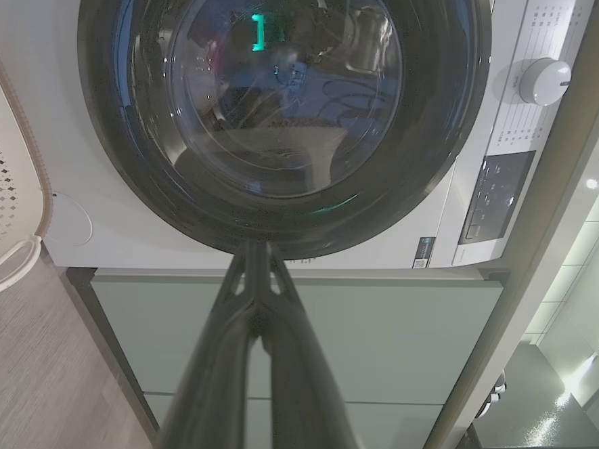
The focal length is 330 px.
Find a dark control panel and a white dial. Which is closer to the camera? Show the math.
Dark control panel: pixel (495, 197), depth: about 50.1 cm
White dial: pixel (543, 80), depth: about 39.5 cm
Compare the depths: 39.5 < 50.1
Closer to the camera: white dial
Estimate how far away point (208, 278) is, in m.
0.63
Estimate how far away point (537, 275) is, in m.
0.53
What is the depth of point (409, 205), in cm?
46.8
